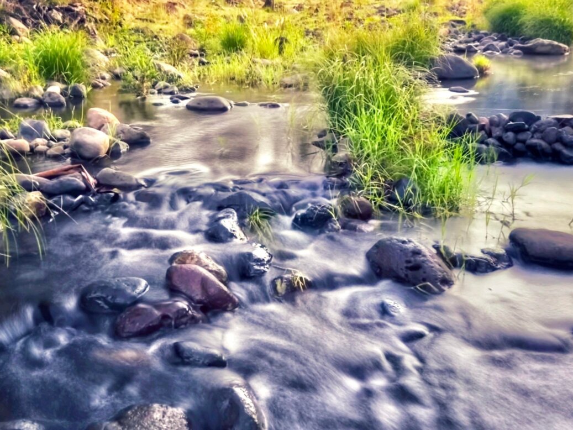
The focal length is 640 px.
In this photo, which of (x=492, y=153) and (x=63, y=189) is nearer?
(x=63, y=189)

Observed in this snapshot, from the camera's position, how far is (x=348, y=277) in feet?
12.9

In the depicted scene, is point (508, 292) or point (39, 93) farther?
point (39, 93)

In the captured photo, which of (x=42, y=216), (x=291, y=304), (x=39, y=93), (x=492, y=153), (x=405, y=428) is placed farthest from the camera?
(x=39, y=93)

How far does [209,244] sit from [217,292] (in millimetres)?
785

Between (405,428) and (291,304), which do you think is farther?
(291,304)

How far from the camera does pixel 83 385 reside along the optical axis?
290cm

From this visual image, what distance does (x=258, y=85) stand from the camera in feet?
33.4

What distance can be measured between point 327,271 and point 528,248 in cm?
129

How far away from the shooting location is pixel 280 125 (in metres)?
7.52

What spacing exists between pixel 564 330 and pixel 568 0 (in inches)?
595

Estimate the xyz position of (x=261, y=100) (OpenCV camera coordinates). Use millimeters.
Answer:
(-362, -1632, 9124)

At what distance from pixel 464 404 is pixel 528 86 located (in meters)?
8.26

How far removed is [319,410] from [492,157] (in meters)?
4.03

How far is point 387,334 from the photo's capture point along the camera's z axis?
3.33 metres

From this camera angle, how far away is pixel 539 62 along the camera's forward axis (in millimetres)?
13130

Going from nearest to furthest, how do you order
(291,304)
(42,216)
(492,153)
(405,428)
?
(405,428)
(291,304)
(42,216)
(492,153)

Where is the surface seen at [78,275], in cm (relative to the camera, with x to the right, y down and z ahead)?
(-127, 37, 390)

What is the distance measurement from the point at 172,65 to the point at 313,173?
6741mm

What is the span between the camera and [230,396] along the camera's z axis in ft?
8.99

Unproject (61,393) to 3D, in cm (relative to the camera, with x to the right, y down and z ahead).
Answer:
(-100, 80, 285)

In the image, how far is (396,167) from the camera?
5195 mm

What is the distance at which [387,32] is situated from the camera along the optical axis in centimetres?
799
